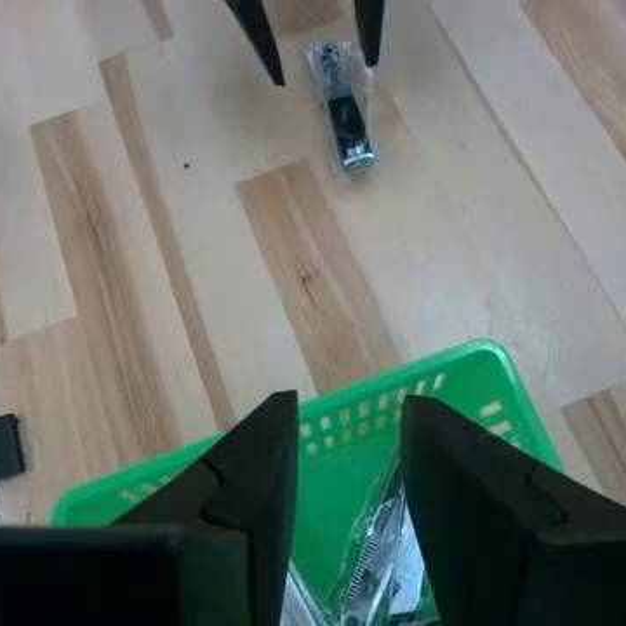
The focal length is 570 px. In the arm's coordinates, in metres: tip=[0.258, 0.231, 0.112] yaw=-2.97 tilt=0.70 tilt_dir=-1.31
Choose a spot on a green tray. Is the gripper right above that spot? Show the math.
Green tray: pixel (466, 376)
Going straight down, the gripper lands at: (347, 464)
Gap right in the picture ~ 0.041 m
Gap up in the picture ~ 0.026 m
Picture right, in the arm's axes = (cos(yaw), sin(yaw)) = (cos(-2.97), sin(-2.97)) = (-0.985, -0.171)
Picture up, in the arm's axes = (-sin(yaw), cos(yaw)) = (0.171, -0.985)
Move = gap right * picture right + gap up * picture up = 0.041 * (-0.985, -0.171) + 0.026 * (0.171, -0.985) = (-0.036, -0.033) m
Target = tip + move = (0.258, 0.231) + (-0.036, -0.033) = (0.222, 0.198) m
Distance to move = sqrt((-0.036)**2 + (-0.033)**2) = 0.049 m
Lined up (within 0.02 m)? 0.049 >= 0.02, so no
